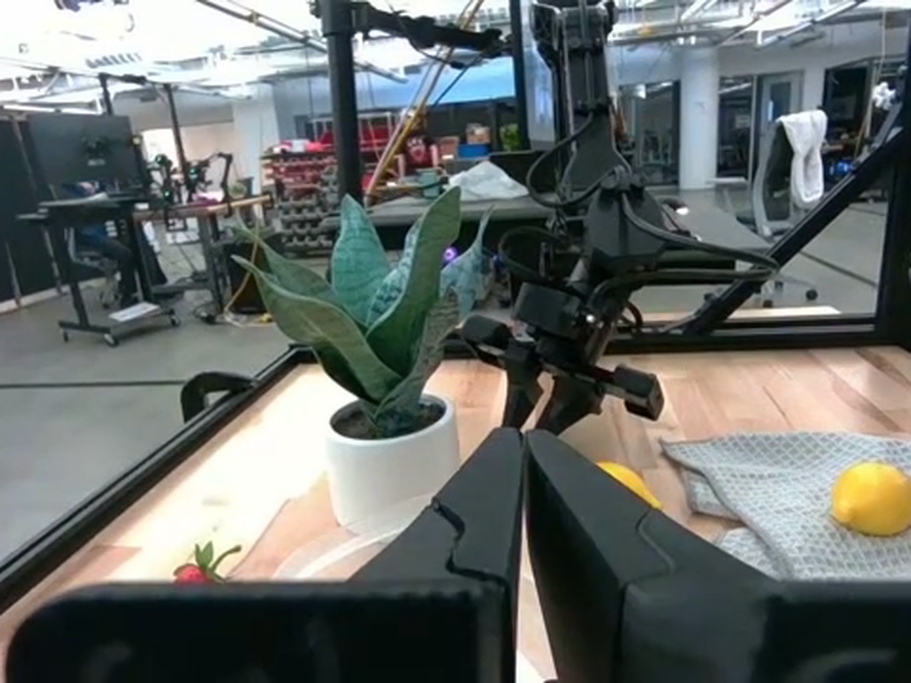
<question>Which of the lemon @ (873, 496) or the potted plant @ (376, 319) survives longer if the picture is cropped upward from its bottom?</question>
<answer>The potted plant</answer>
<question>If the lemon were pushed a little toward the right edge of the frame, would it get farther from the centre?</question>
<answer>Yes</answer>
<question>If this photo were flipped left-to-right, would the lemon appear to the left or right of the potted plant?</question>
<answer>Left</answer>
